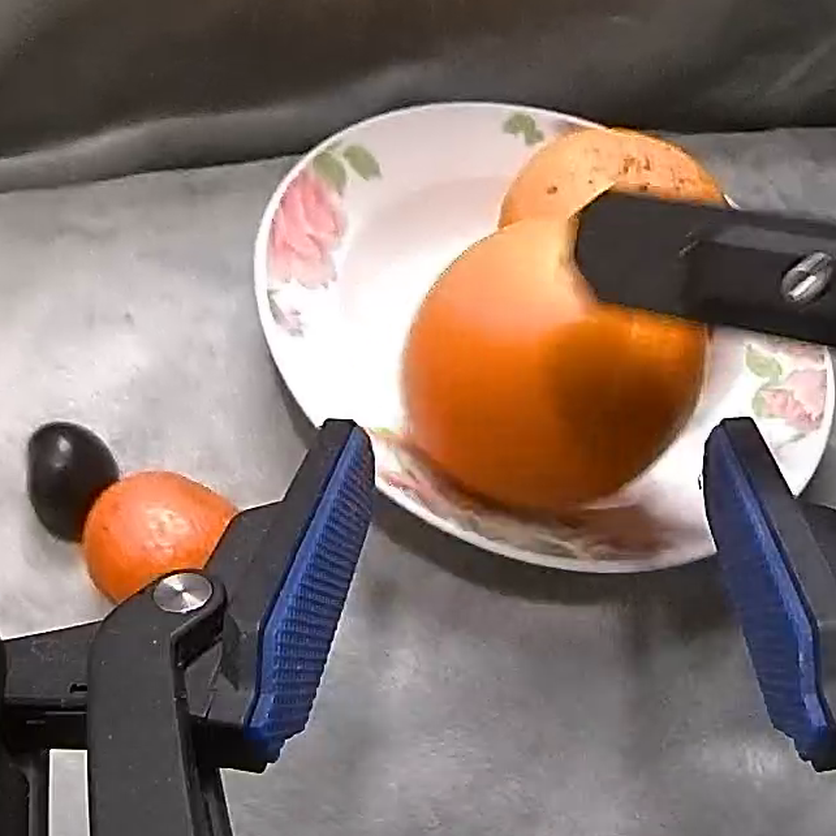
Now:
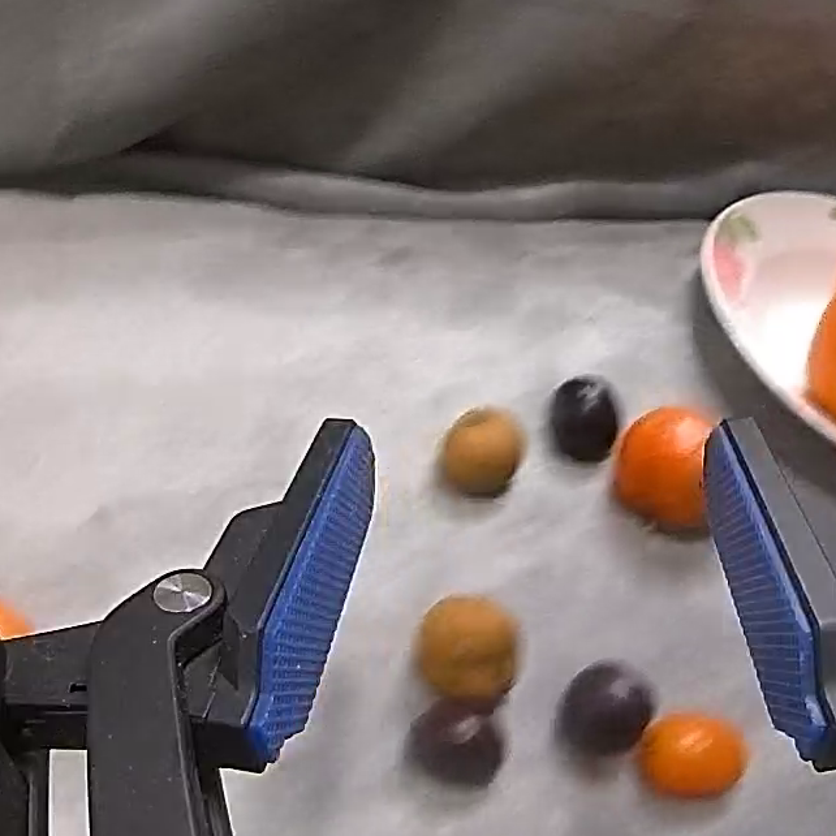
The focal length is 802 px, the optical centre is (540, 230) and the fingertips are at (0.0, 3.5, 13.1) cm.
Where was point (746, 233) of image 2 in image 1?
[355, 171]
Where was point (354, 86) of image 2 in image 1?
out of view
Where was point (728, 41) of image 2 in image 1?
out of view
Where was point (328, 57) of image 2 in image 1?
out of view
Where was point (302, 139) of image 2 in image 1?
out of view
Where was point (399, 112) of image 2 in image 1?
out of view
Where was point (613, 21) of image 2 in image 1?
out of view
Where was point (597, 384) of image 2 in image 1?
[73, 432]
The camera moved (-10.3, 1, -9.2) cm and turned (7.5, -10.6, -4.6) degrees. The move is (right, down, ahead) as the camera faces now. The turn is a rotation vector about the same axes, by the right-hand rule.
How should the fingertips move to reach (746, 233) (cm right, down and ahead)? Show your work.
Same point in image 1: (355, 171)
Lens distortion: small
Without the rotation = (355, 171) rotated by (-7.5, 10.6, 4.6) degrees = (508, 268)
Shift in x = 508 - 746 = -238 px
Pixels from centre = 508 - 540 = -32 px
Depth = (focal length · move right - pixels from centre · move ahead) / shift = (802 · (-10.3) - (-32) · (-9.2)) / (-238) = (-8260.6 - 294.4) / (-238) = -8555 / (-238) = 35.9 cm
Right of the camera ≈ 9.4 cm
Down from the camera ≈ 0.2 cm
From the fingertips = (right, down, depth) - fingertips = (9.4, 0.2, 35.9) - (0.0, 3.5, 13.1) = (9.4, -3.3, 22.8) cm
Between the fingers? no
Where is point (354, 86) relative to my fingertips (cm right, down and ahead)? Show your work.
Same point in image 1: out of view, so can't triangulate
Estimated depth ≈ 32.2 cm
Right of the camera ≈ -7.7 cm
Down from the camera ≈ -5.9 cm
From the fingertips = (right, down, depth) - fingertips = (-7.7, -5.9, 32.2) - (0.0, 3.5, 13.1) = (-7.7, -9.4, 19.1) cm
Between the fingers? no
